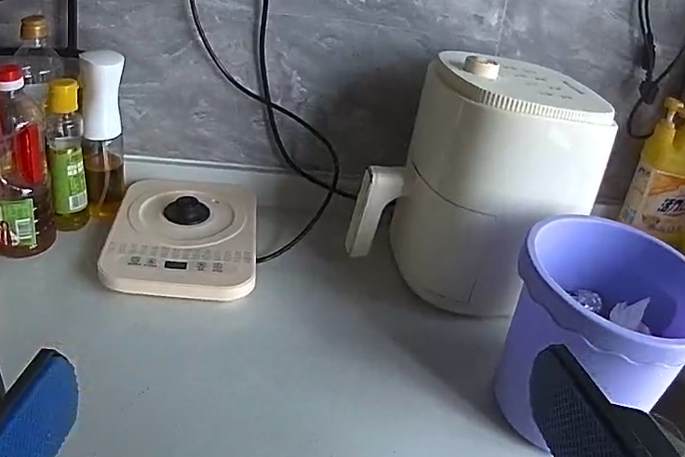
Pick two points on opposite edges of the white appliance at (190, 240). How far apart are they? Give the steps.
Real size ≈ 16.9 cm
Edges: (109, 234), (255, 245)
Size in pixels = √((255 − 109)² + (245 − 234)²) = 146 px
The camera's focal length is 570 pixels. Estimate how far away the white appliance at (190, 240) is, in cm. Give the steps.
Depth = focal length × real size ÷ size in pixels = 570 × 16.9 ÷ 146 = 66.0 cm
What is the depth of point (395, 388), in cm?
51.4
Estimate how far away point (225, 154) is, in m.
0.767
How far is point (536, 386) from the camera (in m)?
0.107
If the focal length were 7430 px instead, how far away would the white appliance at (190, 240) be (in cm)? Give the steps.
Depth = focal length × real size ÷ size in pixels = 7430 × 16.9 ÷ 146 = 860.0 cm
